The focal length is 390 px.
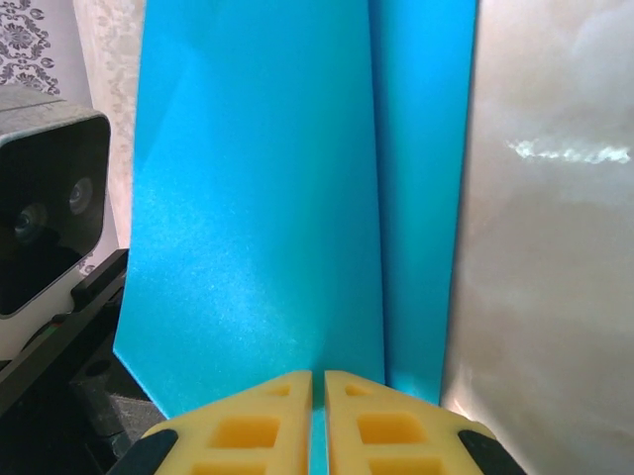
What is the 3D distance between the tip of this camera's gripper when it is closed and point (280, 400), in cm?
2.2

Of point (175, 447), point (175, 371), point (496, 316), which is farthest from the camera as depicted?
point (175, 371)

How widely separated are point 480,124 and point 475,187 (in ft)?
0.041

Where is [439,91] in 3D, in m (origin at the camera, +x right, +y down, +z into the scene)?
(0.025, -0.031, 0.079)

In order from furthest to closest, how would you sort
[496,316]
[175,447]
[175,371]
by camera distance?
[175,371] > [496,316] > [175,447]

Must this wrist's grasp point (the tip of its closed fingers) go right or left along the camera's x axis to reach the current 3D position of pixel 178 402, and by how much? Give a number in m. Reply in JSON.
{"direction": "left", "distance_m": 0.039}

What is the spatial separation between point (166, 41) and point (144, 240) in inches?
1.98

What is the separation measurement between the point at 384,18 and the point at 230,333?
83 millimetres

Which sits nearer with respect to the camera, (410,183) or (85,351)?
(410,183)

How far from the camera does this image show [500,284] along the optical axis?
0.078m

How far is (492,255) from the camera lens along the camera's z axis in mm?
79

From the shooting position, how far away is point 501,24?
6.9 centimetres

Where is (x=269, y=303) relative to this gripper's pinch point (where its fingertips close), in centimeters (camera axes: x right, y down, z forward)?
(-1.2, -2.0, 0.2)

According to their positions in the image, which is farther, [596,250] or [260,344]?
[260,344]

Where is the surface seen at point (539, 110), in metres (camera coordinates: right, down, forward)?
(0.038, -0.023, 0.066)

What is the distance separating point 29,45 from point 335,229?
0.610 meters

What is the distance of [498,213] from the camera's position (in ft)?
0.249

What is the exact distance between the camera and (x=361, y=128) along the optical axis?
0.291ft

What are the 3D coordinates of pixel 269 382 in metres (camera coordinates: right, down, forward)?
(-0.010, 0.030, 0.082)

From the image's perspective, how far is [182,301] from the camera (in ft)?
0.337

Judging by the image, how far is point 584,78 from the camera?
0.060 meters

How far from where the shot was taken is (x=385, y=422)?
70 mm

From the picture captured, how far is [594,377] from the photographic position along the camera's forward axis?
0.219ft

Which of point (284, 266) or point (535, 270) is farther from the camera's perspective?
point (284, 266)

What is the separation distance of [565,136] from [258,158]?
6.1 centimetres

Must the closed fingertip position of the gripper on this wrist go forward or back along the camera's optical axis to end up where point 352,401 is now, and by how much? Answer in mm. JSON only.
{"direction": "back", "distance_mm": 20}

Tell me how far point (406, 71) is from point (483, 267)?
0.146 feet
